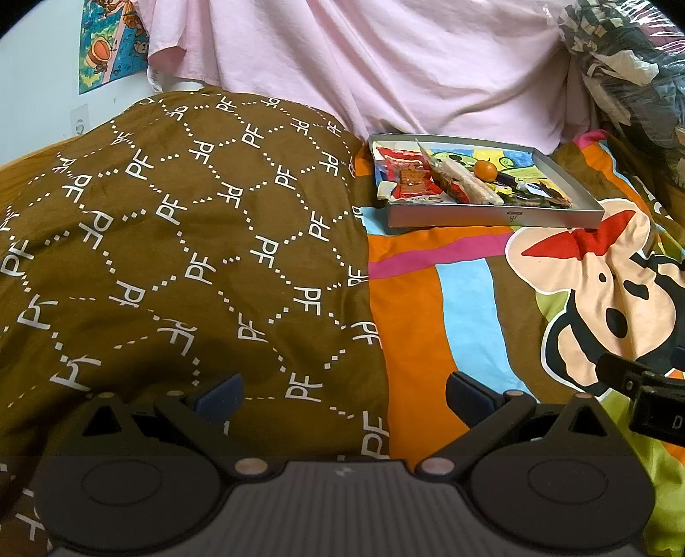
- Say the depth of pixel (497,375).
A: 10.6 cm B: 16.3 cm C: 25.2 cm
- C
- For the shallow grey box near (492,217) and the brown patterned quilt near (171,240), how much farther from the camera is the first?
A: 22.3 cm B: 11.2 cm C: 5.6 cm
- B
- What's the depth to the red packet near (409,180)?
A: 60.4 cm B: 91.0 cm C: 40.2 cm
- C
